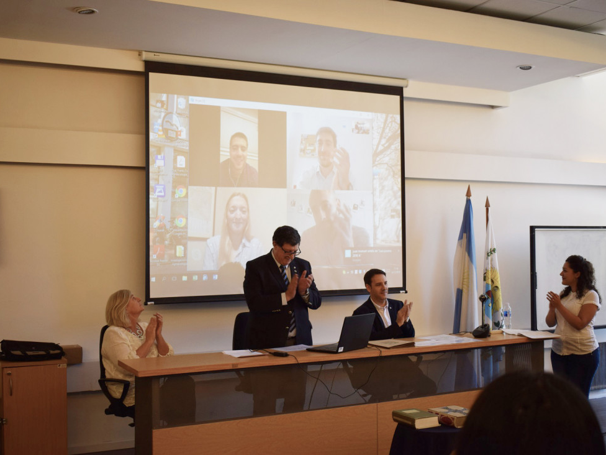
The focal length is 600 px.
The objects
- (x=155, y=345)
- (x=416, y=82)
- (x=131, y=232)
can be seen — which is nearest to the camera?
(x=155, y=345)

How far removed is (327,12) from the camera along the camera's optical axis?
4.47 meters

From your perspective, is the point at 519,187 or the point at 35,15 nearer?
the point at 35,15

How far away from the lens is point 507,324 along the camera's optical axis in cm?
628

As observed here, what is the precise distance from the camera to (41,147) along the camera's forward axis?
4728 millimetres

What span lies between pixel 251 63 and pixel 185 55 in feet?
1.96

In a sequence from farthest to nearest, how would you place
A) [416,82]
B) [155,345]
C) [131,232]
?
1. [416,82]
2. [131,232]
3. [155,345]

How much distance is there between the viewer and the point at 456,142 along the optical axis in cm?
649

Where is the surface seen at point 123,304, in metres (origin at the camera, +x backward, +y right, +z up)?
(-3.99, -1.20, -0.52)

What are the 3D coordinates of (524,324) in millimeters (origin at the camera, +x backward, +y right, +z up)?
(-6673, 2488, -1089)

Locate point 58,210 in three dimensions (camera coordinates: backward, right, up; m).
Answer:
(-4.83, -1.98, 0.14)

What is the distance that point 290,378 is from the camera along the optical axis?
355cm

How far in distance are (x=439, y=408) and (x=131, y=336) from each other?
205 centimetres

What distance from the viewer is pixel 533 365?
457 centimetres

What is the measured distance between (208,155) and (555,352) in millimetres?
3350

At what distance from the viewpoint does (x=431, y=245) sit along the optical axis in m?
6.30

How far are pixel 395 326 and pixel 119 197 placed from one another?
2.51 m

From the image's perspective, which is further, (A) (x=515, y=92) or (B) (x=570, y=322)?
(A) (x=515, y=92)

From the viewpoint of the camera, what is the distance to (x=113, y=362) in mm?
3886

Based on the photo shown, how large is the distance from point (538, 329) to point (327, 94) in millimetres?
3256

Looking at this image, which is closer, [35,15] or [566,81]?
[35,15]

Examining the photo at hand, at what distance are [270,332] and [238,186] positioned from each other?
1598 mm

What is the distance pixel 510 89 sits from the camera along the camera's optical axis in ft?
21.5
